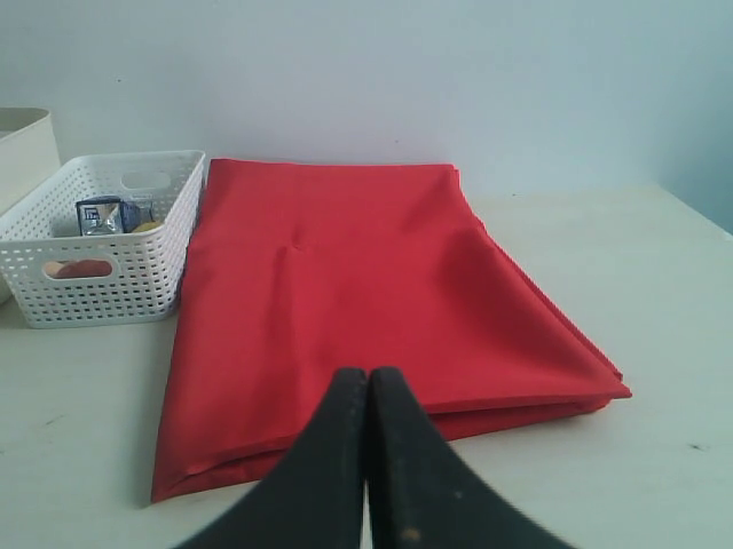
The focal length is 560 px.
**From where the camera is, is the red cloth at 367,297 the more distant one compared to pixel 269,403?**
yes

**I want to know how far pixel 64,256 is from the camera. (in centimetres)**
~44.1cm

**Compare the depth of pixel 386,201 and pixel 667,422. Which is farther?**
pixel 386,201

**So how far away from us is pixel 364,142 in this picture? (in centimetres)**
~66.4cm

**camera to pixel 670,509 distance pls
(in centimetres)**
~31.6cm

